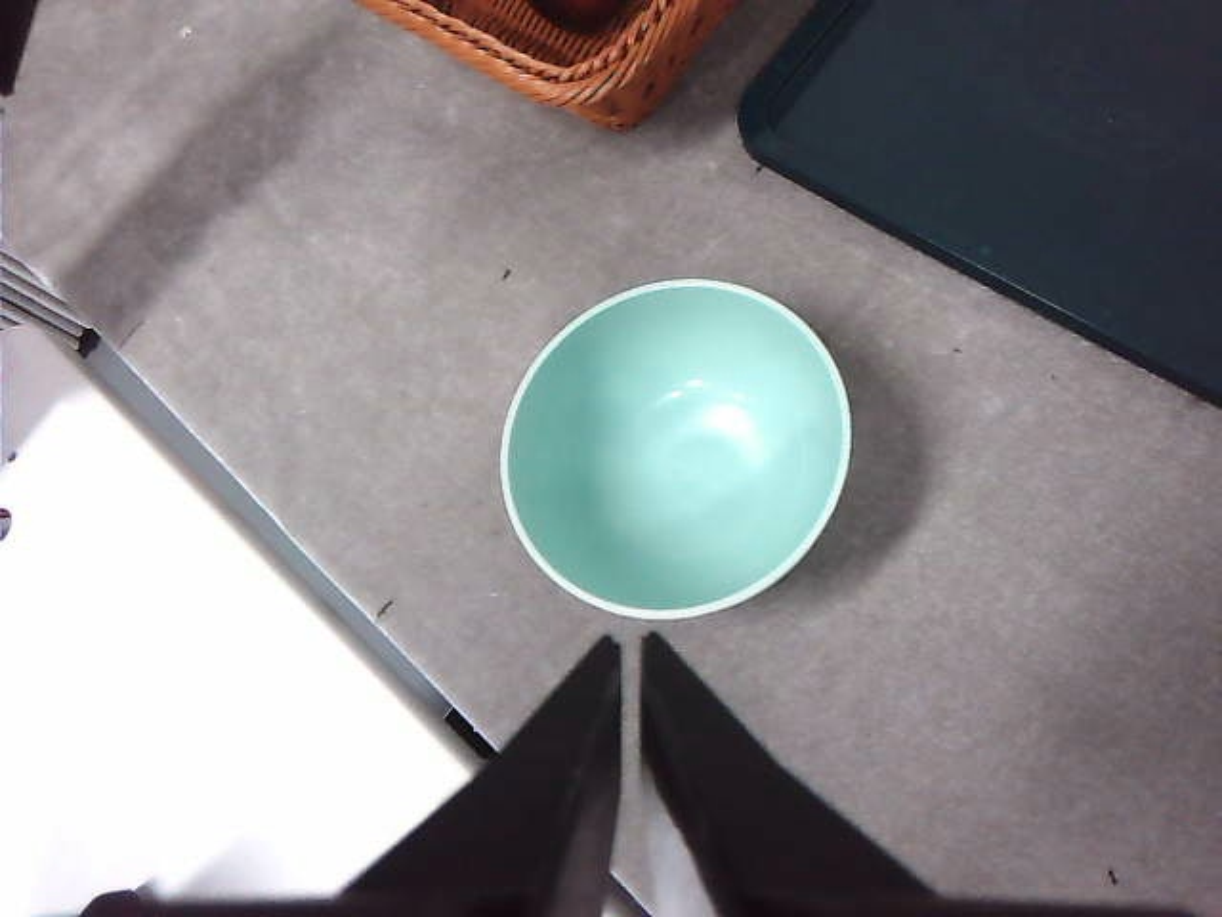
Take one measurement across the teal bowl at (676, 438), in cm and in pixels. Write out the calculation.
Physical span ≈ 12.1 cm
Opposite edges: (503, 448), (848, 448)
Span in the image = 848 − 503 = 345 px
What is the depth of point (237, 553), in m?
0.392
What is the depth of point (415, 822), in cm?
32.9
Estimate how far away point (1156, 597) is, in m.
0.282
